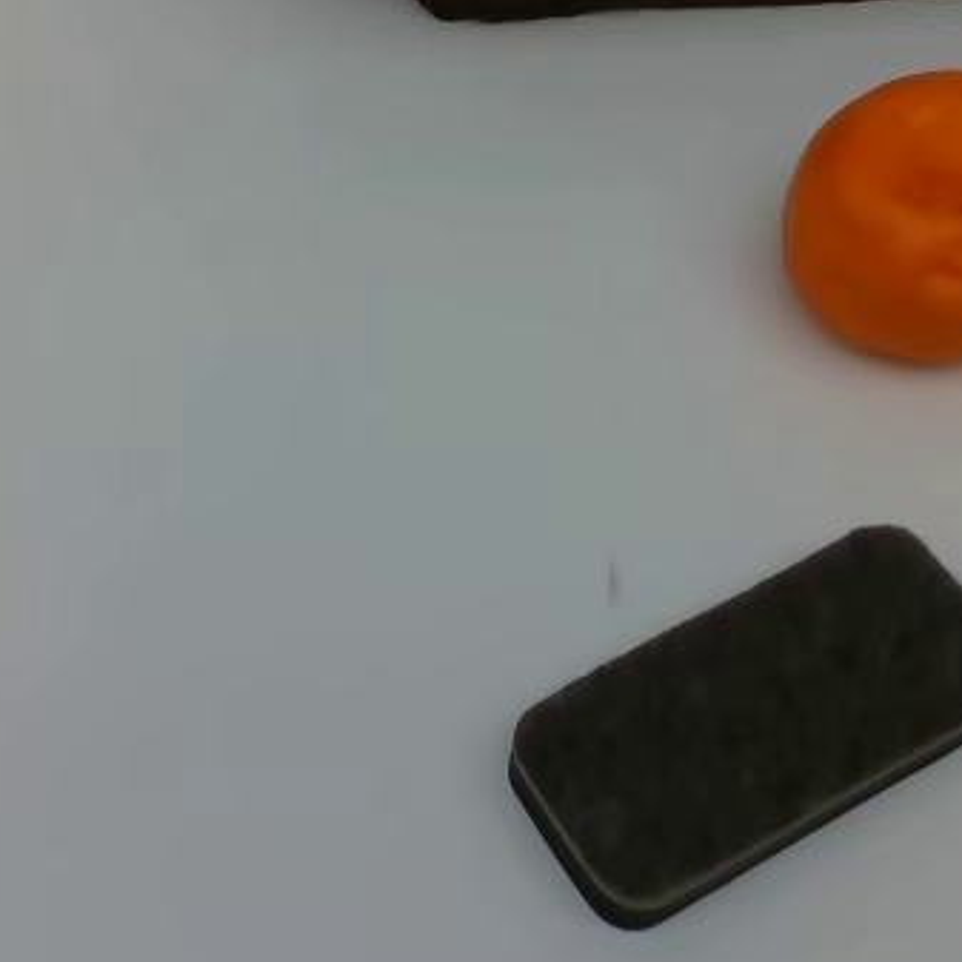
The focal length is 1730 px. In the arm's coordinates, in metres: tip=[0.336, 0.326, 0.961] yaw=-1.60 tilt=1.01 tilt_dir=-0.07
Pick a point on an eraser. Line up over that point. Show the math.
Eraser: pixel (766, 723)
Going straight down, the gripper lands: below the picture
Gap right in the picture ~ 0.095 m
Gap up in the picture ~ 0.113 m
Picture right, in the arm's axes = (cos(yaw), sin(yaw)) = (cos(-1.60), sin(-1.60)) = (-0.029, -1.000)
Picture up, in the arm's axes = (-sin(yaw), cos(yaw)) = (1.000, -0.029)
Move = gap right * picture right + gap up * picture up = 0.095 * (-0.029, -1.000) + 0.113 * (1.000, -0.029) = (0.110, -0.098) m
Goal = tip + move = (0.336, 0.326) + (0.110, -0.098) = (0.446, 0.228) m
Length of the move = sqrt(0.110**2 + (-0.098)**2) = 0.147 m
Already lined up (within 0.02 m)? 0.147 >= 0.02, so no
